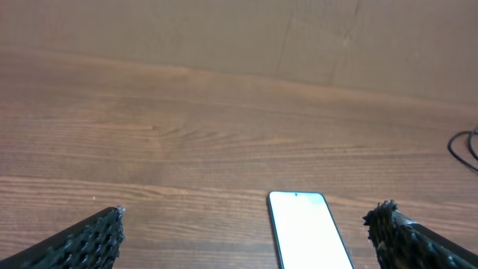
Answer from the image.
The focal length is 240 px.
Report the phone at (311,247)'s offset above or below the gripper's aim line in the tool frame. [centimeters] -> 15.5 cm down
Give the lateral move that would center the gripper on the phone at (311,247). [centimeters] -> 7.9 cm right
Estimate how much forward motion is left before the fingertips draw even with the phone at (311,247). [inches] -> around 4.4 in
